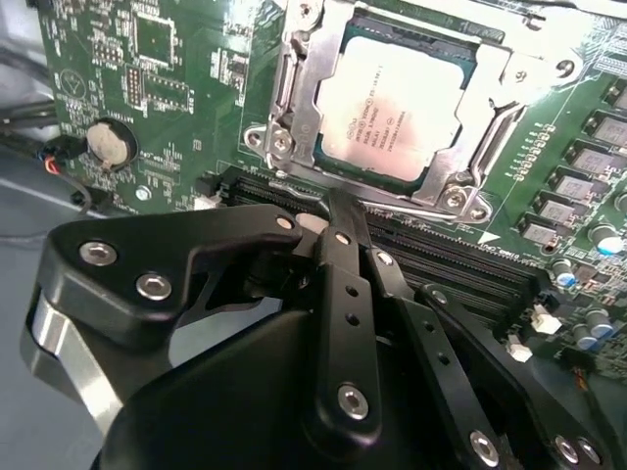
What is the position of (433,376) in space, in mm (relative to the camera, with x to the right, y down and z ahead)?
(25, 30, 80)

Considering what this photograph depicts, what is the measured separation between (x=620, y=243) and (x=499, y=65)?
0.08m

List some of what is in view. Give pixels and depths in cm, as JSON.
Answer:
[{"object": "green motherboard", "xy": [175, 98], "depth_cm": 16.0}, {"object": "coin battery", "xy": [109, 142], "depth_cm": 17.4}, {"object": "cpu", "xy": [392, 109], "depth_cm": 13.3}]

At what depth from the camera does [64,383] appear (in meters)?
0.08

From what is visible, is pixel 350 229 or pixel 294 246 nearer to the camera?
pixel 294 246

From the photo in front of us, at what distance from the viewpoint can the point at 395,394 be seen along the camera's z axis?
81 millimetres

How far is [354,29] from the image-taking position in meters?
0.12

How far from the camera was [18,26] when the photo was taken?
0.579 ft

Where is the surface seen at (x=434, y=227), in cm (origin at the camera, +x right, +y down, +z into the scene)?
(5.2, -0.2, 16.4)

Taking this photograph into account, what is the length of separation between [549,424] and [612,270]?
4.00 inches

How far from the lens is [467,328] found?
0.11 meters

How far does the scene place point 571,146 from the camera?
0.13m

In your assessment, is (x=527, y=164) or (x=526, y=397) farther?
(x=527, y=164)

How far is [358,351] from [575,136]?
0.11 meters

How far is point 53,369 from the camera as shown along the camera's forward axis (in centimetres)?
7.7

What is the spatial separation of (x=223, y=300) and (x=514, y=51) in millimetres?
115

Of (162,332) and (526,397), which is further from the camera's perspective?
(526,397)

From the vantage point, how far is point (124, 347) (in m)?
0.07
